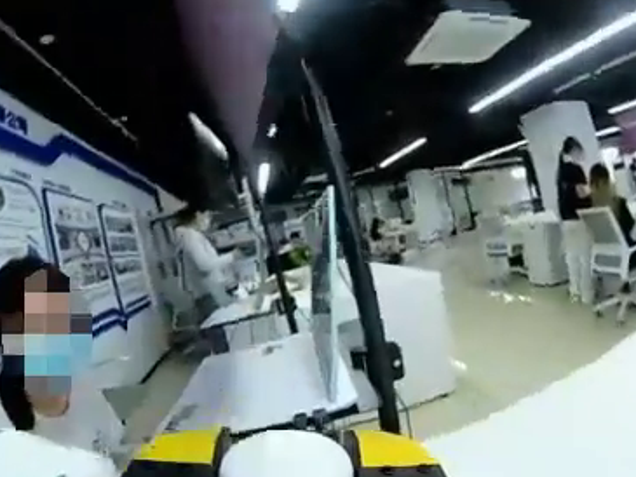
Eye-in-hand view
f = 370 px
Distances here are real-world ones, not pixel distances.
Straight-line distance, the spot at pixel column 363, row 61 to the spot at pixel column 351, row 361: 351 cm.
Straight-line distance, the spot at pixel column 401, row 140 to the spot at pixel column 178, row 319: 391 cm.
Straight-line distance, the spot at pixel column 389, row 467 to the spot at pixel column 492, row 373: 248 cm.
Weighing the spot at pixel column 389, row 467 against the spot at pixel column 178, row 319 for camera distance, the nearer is the spot at pixel column 389, row 467.
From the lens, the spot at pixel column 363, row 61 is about 342 cm away.
